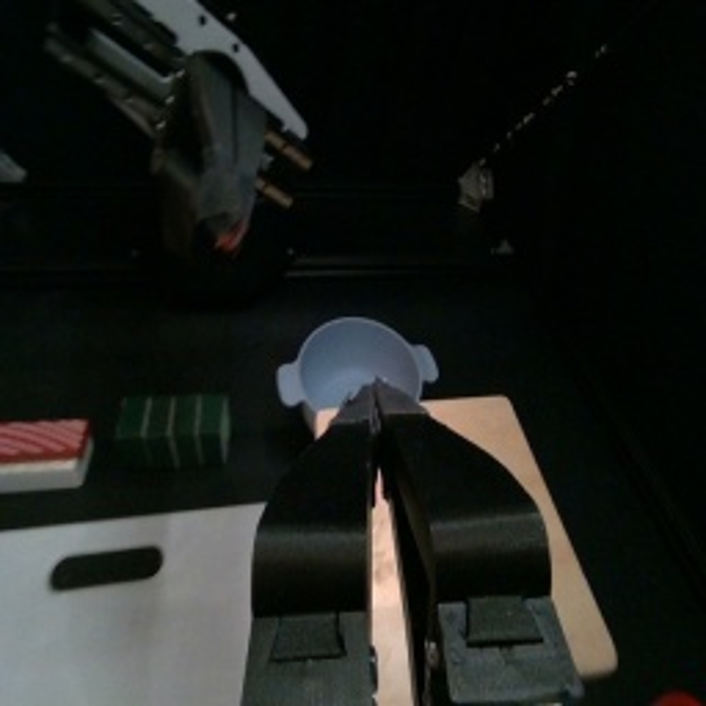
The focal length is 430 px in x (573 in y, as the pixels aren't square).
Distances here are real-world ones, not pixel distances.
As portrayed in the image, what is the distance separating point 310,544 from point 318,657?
0.51 inches

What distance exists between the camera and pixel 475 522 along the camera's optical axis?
0.074 meters

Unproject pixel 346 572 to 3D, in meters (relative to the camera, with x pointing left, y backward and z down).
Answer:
(0.001, -0.071, 0.027)

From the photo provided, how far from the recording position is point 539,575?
71 mm

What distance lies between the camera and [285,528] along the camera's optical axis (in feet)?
0.245

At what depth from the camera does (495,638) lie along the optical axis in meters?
0.069

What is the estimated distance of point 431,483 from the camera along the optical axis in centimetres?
8.5

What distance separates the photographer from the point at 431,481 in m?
0.086

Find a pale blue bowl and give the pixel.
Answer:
(359, 359)

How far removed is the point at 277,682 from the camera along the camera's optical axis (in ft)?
0.214

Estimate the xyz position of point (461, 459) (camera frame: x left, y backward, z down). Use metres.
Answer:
(-0.023, -0.092, 0.017)

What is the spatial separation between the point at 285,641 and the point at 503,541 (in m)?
0.038

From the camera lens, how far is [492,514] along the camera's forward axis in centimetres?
7.5
